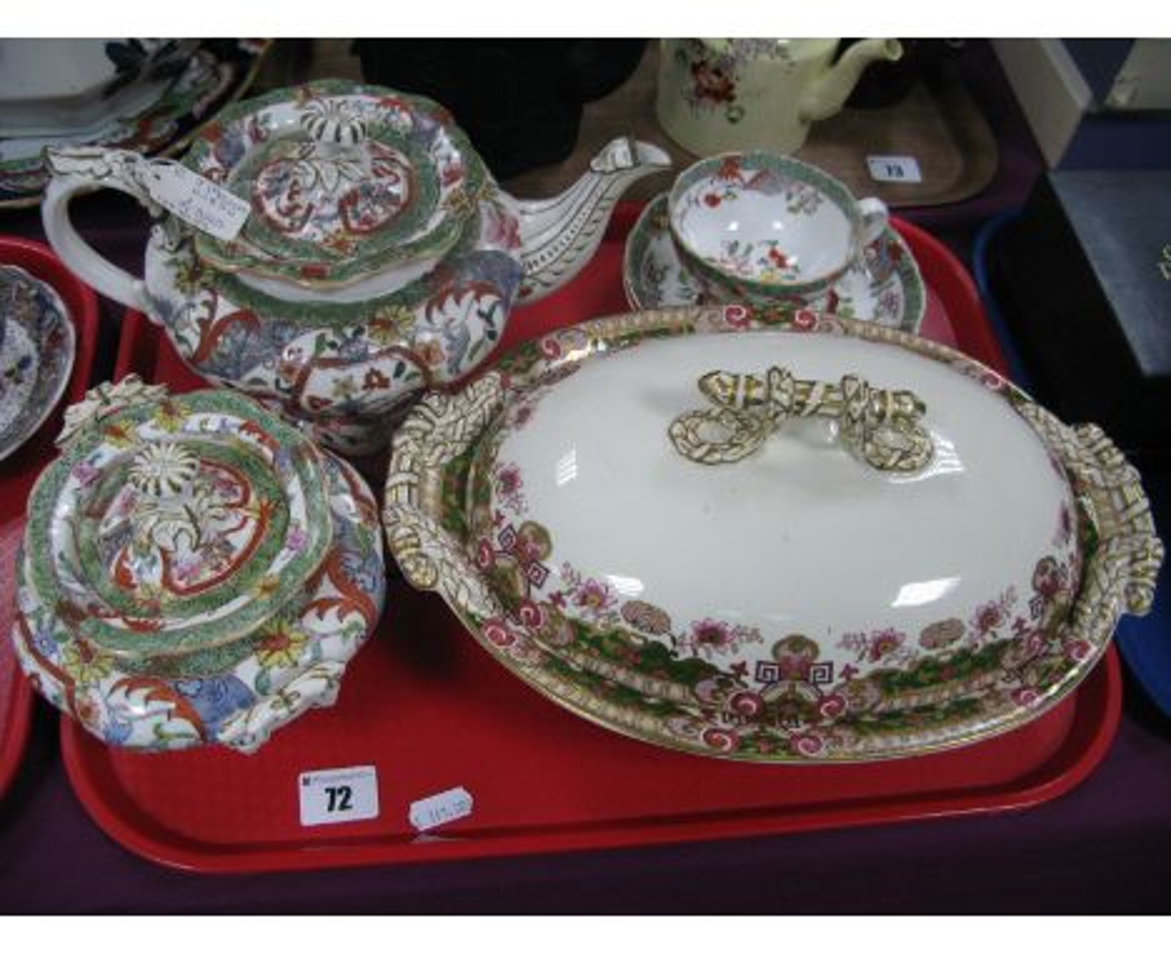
Could you tell me how long the teacup @ (769, 226) is in the real world, in centimeters?
around 10.8 cm
What does the saucer @ (846, 296) measure lengthwise, in centimeters?
around 15.4 cm
Report the longest visible dimension of the covered tureen @ (774, 531). Answer in centimeters.
around 29.3 cm
How far is the porcelain teapot @ (339, 251) away from the saucer @ (846, 296), in centimeters?
around 29.7 cm
What's the biggest dimension of the red plastic tray @ (529, 734), in centimeters?
around 44.5 cm
